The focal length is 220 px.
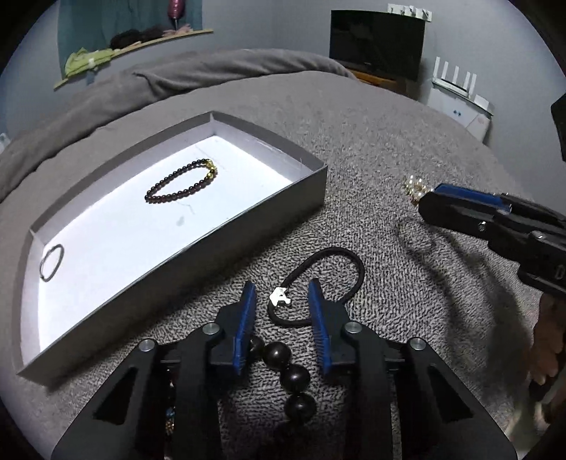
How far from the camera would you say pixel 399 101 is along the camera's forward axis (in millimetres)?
433

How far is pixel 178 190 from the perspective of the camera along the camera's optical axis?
0.186 m

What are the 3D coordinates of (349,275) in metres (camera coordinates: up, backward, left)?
(-0.025, -0.125, -0.040)

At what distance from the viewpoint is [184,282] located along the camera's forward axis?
10.7cm

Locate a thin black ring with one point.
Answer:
(52, 262)

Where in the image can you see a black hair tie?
[348, 258]

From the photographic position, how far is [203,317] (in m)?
0.110

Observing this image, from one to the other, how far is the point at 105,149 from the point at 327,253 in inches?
17.01

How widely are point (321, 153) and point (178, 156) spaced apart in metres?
0.165

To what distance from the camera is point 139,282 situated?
3.33 inches

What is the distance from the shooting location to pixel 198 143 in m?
0.242

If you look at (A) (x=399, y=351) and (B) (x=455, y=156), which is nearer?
(A) (x=399, y=351)

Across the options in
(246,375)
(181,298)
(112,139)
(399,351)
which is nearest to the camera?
(399,351)

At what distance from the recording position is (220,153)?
8.84 inches

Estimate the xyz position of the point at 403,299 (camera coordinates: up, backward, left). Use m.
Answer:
(-0.039, -0.110, -0.071)

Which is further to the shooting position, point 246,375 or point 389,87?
point 389,87

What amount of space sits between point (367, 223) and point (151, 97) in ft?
2.168

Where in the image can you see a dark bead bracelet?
[182, 184]

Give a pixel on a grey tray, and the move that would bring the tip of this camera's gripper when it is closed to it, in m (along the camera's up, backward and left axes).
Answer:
(177,262), offset (0.021, 0.035, 0.051)

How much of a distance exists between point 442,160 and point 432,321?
0.786 feet

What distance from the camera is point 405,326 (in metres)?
0.099
